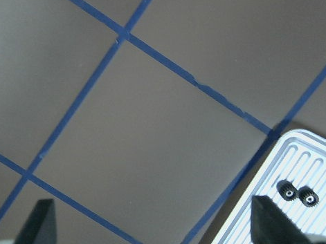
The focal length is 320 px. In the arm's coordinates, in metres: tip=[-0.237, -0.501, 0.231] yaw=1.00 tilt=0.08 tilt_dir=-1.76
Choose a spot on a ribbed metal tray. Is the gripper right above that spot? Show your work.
Ribbed metal tray: at (320, 162)
Spot straight below the gripper: (151, 108)
Offset right in the picture: about 0.202 m
Offset up in the picture: about -0.067 m
Picture right, in the arm's axes = (cos(yaw), sin(yaw)) = (cos(1.00), sin(1.00)) = (0.540, 0.841)
Picture up, in the arm's axes = (-sin(yaw), cos(yaw)) = (-0.841, 0.540)
Move = offset right * picture right + offset up * picture up = 0.202 * (0.540, 0.841) + (-0.067) * (-0.841, 0.540) = (0.165, 0.134) m
Target = tip + move = (-0.237, -0.501) + (0.165, 0.134) = (-0.072, -0.367) m
Distance to move = sqrt(0.165^2 + 0.134^2) = 0.213 m
Lined up (within 0.02 m)? 0.213 >= 0.02, so no
